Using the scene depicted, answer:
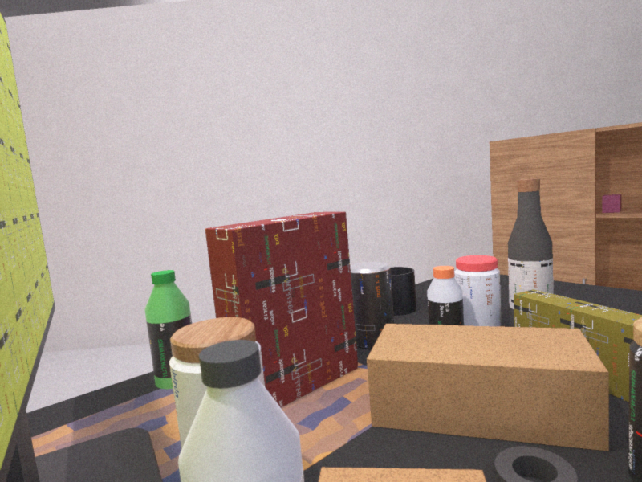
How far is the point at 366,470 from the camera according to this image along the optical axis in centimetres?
35.2

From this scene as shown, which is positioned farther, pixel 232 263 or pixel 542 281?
pixel 542 281

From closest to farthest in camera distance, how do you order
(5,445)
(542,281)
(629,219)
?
1. (5,445)
2. (542,281)
3. (629,219)

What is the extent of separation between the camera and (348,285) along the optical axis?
1.862 feet

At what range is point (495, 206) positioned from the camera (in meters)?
1.851

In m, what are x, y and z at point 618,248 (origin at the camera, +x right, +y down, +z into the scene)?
(1.197, 0.031, 1.751)

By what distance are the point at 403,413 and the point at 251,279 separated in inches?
8.10

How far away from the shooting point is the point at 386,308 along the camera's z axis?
2.102 ft

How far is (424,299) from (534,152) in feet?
3.728

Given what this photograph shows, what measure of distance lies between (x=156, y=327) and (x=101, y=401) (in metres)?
0.115

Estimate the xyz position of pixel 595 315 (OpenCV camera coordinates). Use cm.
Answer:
(29.9, 8.1, 47.4)

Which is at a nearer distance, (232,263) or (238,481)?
(238,481)

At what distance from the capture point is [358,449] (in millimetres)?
413

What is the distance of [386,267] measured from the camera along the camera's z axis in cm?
64.2

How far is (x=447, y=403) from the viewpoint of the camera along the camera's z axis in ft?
1.369

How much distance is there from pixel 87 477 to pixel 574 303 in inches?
21.49

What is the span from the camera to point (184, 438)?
13.06 inches

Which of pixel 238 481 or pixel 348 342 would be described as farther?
pixel 348 342

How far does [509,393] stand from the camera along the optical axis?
39.7cm

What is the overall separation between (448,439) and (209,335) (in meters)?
0.251

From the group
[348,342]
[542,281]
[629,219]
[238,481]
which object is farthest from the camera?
[629,219]

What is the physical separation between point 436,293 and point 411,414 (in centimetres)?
23.3

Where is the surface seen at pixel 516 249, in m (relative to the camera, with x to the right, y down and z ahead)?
(0.284, 0.012, 0.633)
